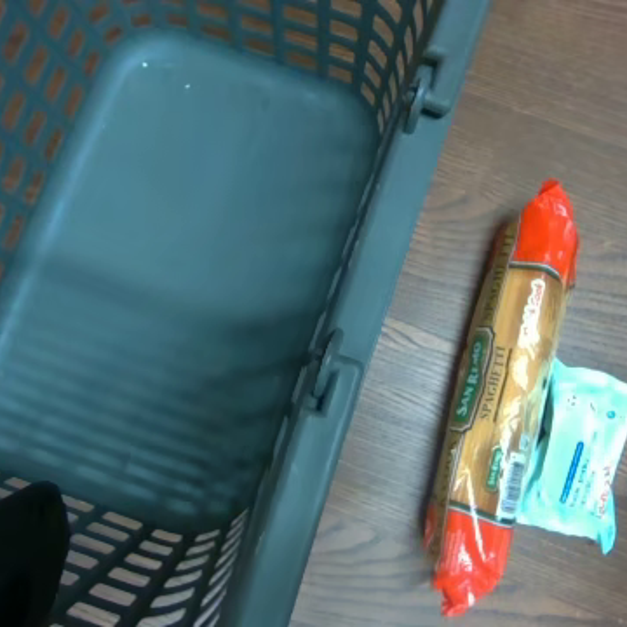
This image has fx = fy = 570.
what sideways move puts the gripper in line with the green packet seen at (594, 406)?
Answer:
That's 17.9 centimeters to the right.
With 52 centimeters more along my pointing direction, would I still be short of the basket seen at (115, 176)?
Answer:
No.
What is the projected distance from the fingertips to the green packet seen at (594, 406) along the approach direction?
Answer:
About 28.0 centimeters along the axis.
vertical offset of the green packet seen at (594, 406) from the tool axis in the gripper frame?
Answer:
Move 17.6 centimeters down.
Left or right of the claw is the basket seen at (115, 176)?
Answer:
Hmm, left.
